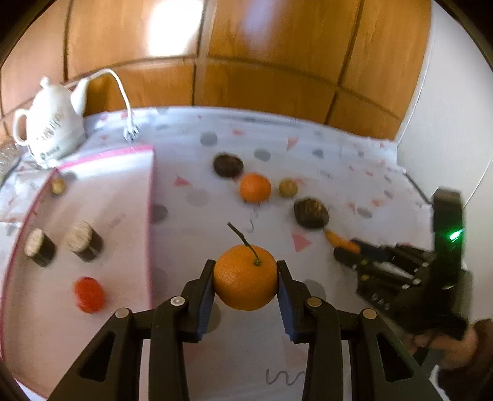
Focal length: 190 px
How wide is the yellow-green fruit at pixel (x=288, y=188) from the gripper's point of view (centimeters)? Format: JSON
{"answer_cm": 2.7}

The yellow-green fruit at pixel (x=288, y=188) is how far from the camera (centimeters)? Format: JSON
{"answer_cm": 25.0}

